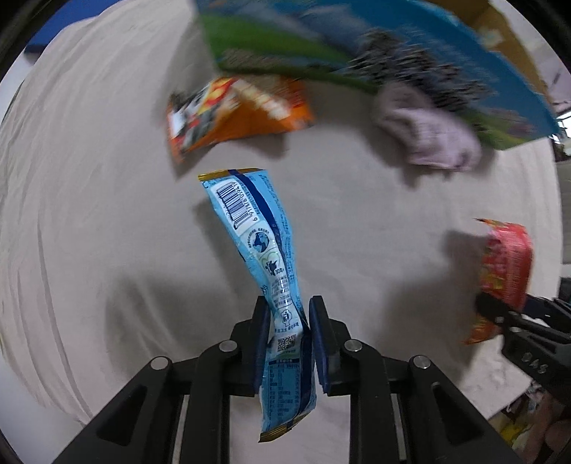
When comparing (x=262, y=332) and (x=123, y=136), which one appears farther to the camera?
(x=123, y=136)

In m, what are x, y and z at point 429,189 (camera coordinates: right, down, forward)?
(0.147, -0.045, 0.194)

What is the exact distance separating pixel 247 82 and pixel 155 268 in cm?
18.3

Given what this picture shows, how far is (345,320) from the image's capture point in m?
0.19

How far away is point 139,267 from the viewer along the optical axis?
173 mm

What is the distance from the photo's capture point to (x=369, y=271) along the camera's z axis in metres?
0.19

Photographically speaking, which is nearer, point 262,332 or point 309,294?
point 262,332

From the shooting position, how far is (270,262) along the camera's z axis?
0.331 feet

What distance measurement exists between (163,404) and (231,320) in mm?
136

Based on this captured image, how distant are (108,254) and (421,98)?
331mm

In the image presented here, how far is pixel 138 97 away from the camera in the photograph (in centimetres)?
17.9

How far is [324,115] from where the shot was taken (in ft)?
0.62

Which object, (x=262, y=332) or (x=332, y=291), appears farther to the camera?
(x=332, y=291)

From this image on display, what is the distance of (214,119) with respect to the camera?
6.44 inches

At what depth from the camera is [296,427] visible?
0.18m

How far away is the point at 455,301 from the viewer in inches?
7.63

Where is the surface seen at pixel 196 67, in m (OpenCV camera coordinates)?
(-0.097, -0.182, 0.185)

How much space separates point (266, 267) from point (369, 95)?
0.661 feet

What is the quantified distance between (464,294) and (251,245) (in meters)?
0.25

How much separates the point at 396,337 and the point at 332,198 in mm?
152

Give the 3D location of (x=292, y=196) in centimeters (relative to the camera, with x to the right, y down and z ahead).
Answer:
(0.6, -3.0, 18.5)
